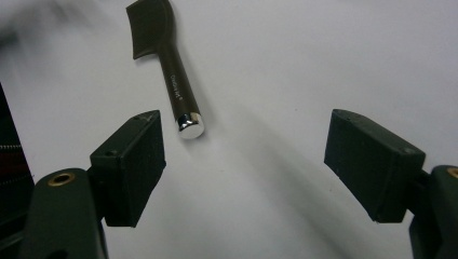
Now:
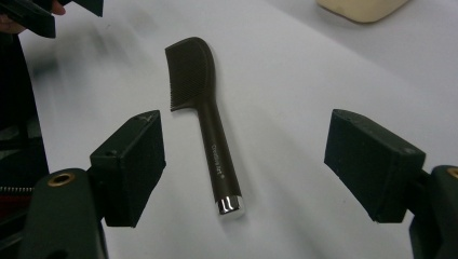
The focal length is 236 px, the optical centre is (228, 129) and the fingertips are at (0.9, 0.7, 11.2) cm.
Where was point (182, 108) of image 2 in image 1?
[143, 55]
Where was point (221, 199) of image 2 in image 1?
[180, 116]
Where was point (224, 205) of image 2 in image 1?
[182, 122]
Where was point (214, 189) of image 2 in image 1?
[174, 110]
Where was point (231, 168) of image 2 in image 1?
[190, 94]
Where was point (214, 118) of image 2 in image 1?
[173, 55]
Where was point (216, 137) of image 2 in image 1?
[175, 69]
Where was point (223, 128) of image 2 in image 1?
[182, 65]
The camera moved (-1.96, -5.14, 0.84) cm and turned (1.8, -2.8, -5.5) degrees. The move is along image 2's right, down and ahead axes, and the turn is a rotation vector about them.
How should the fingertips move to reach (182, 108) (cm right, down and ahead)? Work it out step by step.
In image 1: (143, 55)
Lens distortion: small
With the camera's turn undone = (143, 55) rotated by (-1.8, 2.8, 5.5) degrees = (163, 57)
Parallax in y = 57 - 108 = -51 px
Pixels from centre = 57 - 129 = -72 px
Depth = (focal length · move down - pixels from centre · move ahead) / parallax = (236 · (-5.14) - (-72) · 0.84) / (-51) = (-1213.04 - (-60.48)) / (-51) = -1152.56 / (-51) = 22.6 cm
Right of the camera = (x - centre x) · depth / focal length = (182 - 228) · 22.6 / 236 = -4.4 cm
Down from the camera = (y - centre y) · depth / focal length = (108 - 129) · 22.6 / 236 = -2.0 cm
From the fingertips = (right, down, depth) - fingertips = (-4.4, -2.0, 22.6) - (0.9, 0.7, 11.2) = (-5.3, -2.7, 11.4) cm
Would closing now pinch that exact spot? no
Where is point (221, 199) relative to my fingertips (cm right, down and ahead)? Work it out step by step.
In image 1: (180, 116)
Lens distortion: small
With the camera's turn undone = (180, 116) rotated by (-1.8, 2.8, 5.5) degrees = (193, 120)
Parallax in y = 120 - 199 = -79 px
Pixels from centre = 120 - 129 = -9 px
Depth = (focal length · move down - pixels from centre · move ahead) / parallax = (236 · (-5.14) - (-9) · 0.84) / (-79) = (-1213.04 - (-7.56)) / (-79) = -1205.48 / (-79) = 15.3 cm
Right of the camera = (x - centre x) · depth / focal length = (221 - 228) · 15.3 / 236 = -0.5 cm
Down from the camera = (y - centre y) · depth / focal length = (199 - 129) · 15.3 / 236 = 4.5 cm
From the fingertips = (right, down, depth) - fingertips = (-0.5, 4.5, 15.3) - (0.9, 0.7, 11.2) = (-1.4, 3.8, 4.1) cm
Would closing now pinch that exact spot? no
